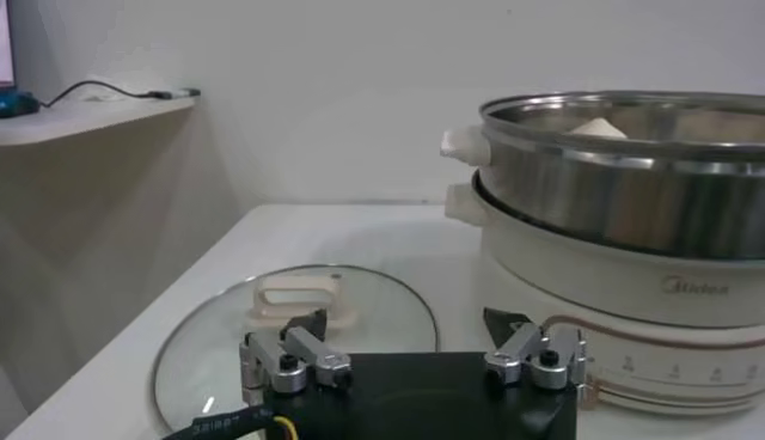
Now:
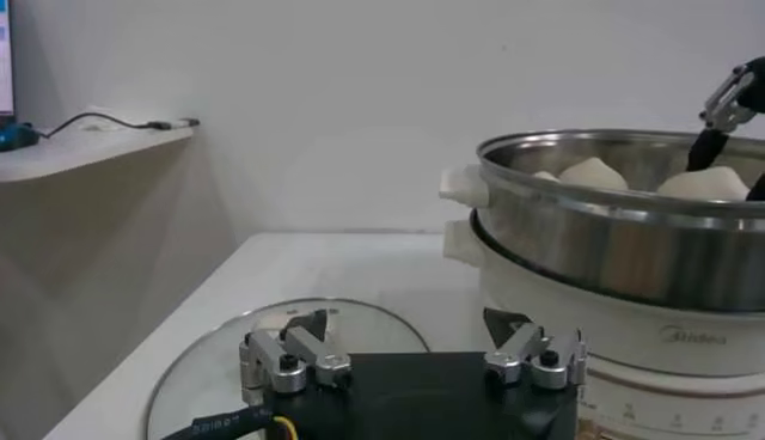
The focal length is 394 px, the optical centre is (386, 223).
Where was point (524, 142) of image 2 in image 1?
[527, 105]
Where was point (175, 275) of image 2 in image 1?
[180, 247]
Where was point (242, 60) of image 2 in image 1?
[241, 27]
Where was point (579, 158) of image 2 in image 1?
[584, 119]
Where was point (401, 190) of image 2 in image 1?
[404, 160]
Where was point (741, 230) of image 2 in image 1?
[749, 174]
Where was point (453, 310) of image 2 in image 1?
[456, 275]
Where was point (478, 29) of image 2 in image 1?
out of view
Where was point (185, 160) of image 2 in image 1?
[187, 131]
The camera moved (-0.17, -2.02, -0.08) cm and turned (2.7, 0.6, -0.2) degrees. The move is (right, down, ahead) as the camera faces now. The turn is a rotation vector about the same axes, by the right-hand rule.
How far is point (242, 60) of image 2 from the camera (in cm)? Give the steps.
In image 1: (241, 27)
Lens distortion: small
Corrected for the turn = (241, 27) rotated by (-2.7, -0.6, 0.2) degrees = (240, 48)
Shift in y = 48 - 60 = -12 px
Pixels from centre = 48 - 223 = -175 px
Depth = (focal length × move down - pixels from centre × move ahead) / shift = (394 × (-2.02) - (-175) × (-0.08)) / (-12) = (-795.88 - 14) / (-12) = -809.88 / (-12) = 67.5 cm
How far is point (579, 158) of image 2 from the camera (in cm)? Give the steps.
In image 1: (584, 119)
Lens distortion: small
Corrected for the turn = (584, 119) rotated by (-2.7, -0.6, 0.2) degrees = (577, 140)
Shift in y = 140 - 158 = -18 px
Pixels from centre = 140 - 223 = -83 px
Depth = (focal length × move down - pixels from centre × move ahead) / shift = (394 × (-2.02) - (-83) × (-0.08)) / (-18) = (-795.88 - 6.64) / (-18) = -802.52 / (-18) = 44.6 cm
